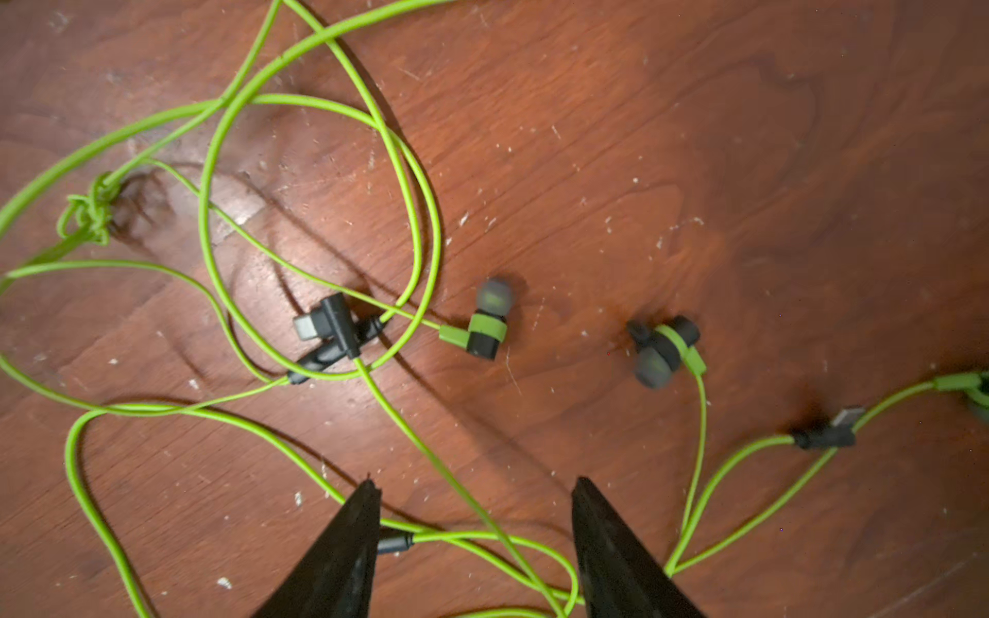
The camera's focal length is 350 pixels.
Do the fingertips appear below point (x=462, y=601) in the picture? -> No.
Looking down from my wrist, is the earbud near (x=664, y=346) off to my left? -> No.
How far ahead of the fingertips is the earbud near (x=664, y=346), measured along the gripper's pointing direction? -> 29 millimeters ahead.
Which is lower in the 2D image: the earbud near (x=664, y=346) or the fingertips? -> The fingertips are lower in the 2D image.
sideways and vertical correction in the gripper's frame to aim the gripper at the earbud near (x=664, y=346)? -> Move 57 millimeters to the right and 29 millimeters up.
